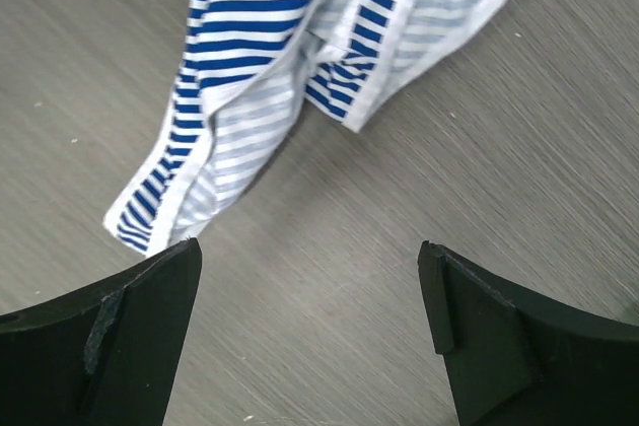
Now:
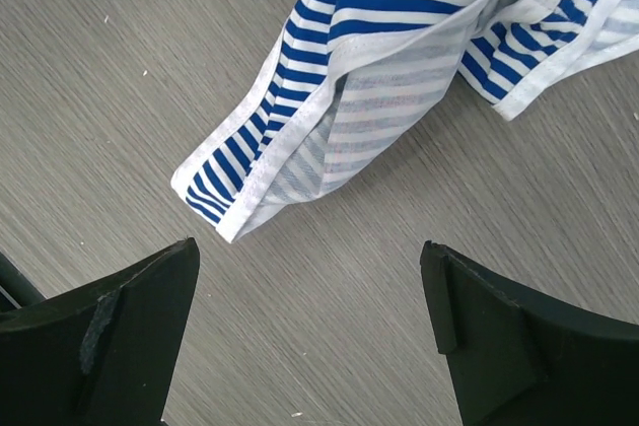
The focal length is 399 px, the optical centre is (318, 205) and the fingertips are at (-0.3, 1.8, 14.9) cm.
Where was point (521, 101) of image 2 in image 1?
[359, 117]
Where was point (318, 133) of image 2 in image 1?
[210, 164]
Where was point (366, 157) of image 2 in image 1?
[244, 176]
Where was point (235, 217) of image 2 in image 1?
[158, 242]
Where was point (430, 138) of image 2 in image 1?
[305, 156]
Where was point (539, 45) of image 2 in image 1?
[352, 74]
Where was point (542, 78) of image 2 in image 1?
[367, 98]
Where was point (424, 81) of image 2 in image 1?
[273, 112]
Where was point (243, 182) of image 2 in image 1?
[157, 211]
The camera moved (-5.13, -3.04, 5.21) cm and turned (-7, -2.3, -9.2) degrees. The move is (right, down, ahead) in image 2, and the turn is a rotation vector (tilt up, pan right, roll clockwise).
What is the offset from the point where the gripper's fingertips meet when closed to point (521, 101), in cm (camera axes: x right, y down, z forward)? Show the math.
Match in image 1: (359, 117)
Lens distortion: small
Without the rotation = (359, 117) rotated by (7, 2.3, 9.2) degrees = (395, 73)
Disparity in x = 395 − 521 = -126 px
Pixels from centre = 395 − 318 = 77 px
Depth = (focal length × move right − pixels from centre × move ahead) / disparity = (399 × (-5.13) − 77 × 5.21) / (-126) = (-2046.87 − 401.17) / (-126) = -2448.04 / (-126) = 19.4 cm
Right of the camera = (x − centre x) × depth / focal length = (521 − 318) × 19.4 / 399 = 9.9 cm
Down from the camera = (y − centre y) × depth / focal length = (101 − 205) × 19.4 / 399 = -5.1 cm
Offset = (right, down, depth) − fingertips = (9.9, -5.1, 19.4) − (-0.3, 1.8, 14.9) = (10.2, -6.9, 4.5) cm
Between the fingers? no
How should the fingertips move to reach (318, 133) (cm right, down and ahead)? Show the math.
Match in image 1: (210, 164)
Lens distortion: small
Without the rotation = (210, 164) rotated by (7, 2.3, 9.2) degrees = (237, 99)
Disparity in x = 237 − 318 = -81 px
Pixels from centre = 237 − 318 = -81 px
Depth = (focal length × move right − pixels from centre × move ahead) / disparity = (399 × (-5.13) − (-81) × 5.21) / (-81) = (-2046.87 − (-422.01)) / (-81) = -1624.86 / (-81) = 20.1 cm
Right of the camera = (x − centre x) × depth / focal length = (318 − 318) × 20.1 / 399 = 0.0 cm
Down from the camera = (y − centre y) × depth / focal length = (133 − 205) × 20.1 / 399 = -3.6 cm
Offset = (right, down, depth) − fingertips = (0.0, -3.6, 20.1) − (-0.3, 1.8, 14.9) = (0.3, -5.4, 5.2) cm
Between the fingers? no
